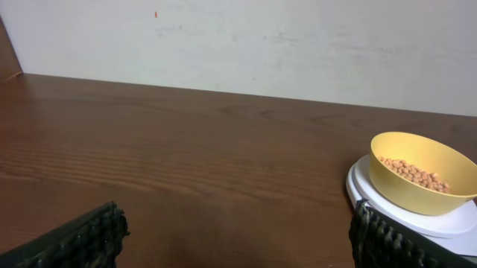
How far is the white scale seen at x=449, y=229 from where the fingertips are, in millimeters?
Answer: 293
lateral offset of the pale-yellow bowl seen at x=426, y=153 from the gripper fingers, in millimeters?
Answer: right by 252
